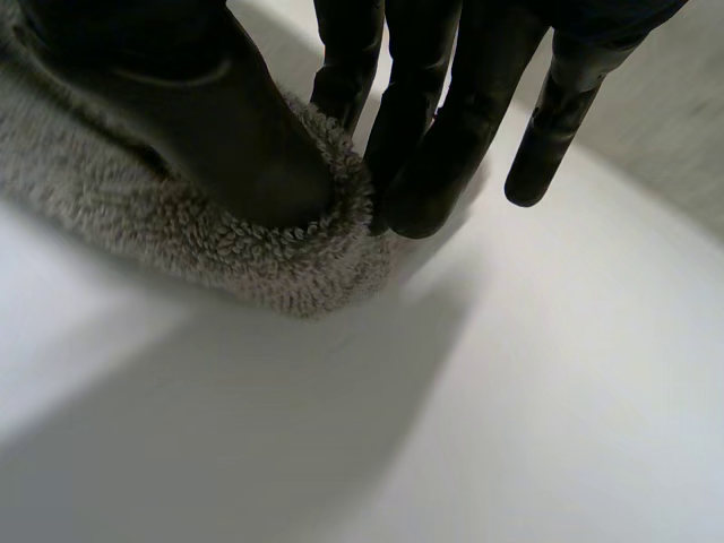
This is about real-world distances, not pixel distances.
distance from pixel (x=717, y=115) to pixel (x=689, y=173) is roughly 7 centimeters
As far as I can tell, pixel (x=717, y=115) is 51 centimeters from the camera.
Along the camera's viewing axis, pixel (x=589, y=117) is 57 centimeters out.
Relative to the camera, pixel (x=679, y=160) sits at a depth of 54 centimeters.
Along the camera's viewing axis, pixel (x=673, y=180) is 55 centimeters out.
